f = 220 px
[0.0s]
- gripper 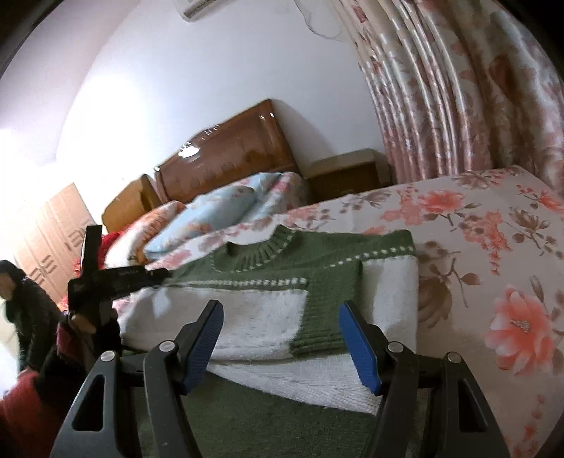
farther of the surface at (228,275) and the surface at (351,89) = the surface at (351,89)
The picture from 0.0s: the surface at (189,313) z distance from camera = 9.1 inches
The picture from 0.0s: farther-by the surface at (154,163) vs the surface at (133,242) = 37.2 inches
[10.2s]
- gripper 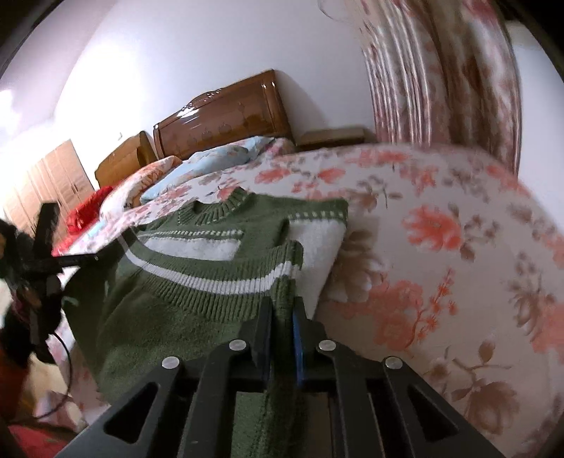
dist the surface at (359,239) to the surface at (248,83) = 71.7 inches
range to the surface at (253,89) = 56.2 inches
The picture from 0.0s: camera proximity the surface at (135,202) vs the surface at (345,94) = the surface at (345,94)
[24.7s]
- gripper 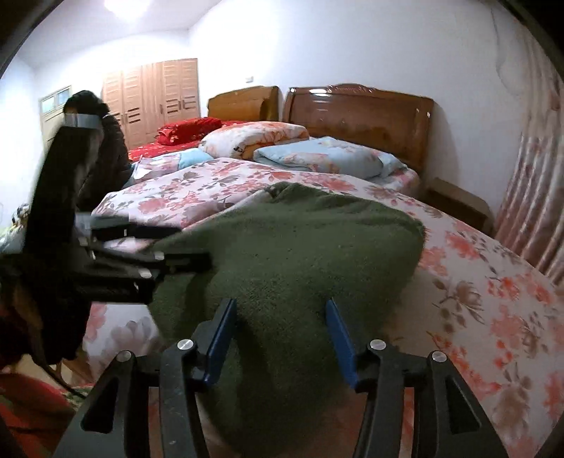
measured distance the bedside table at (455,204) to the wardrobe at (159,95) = 182.6 inches
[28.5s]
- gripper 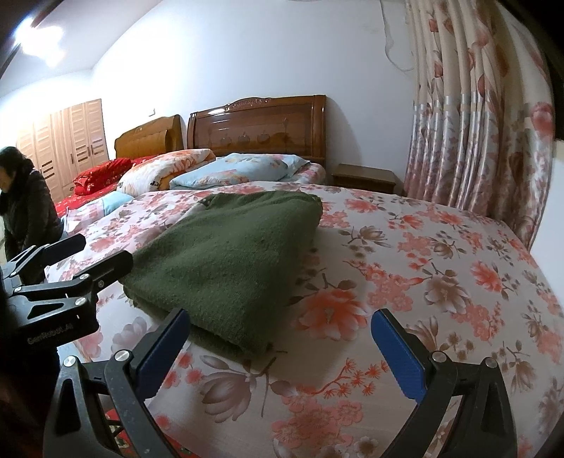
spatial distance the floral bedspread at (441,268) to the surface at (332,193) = 12.8 inches
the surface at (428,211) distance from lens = 16.9 inches
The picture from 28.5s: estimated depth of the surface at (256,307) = 6.8 inches
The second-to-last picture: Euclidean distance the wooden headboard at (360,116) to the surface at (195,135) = 71.6 inches
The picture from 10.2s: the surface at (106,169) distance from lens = 95.6 inches
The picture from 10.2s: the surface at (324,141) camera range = 52.9 inches
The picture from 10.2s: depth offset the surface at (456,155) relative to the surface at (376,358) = 6.8 inches
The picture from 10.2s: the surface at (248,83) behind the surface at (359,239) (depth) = 47.1 inches
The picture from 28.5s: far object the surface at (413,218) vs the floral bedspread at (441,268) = the surface at (413,218)
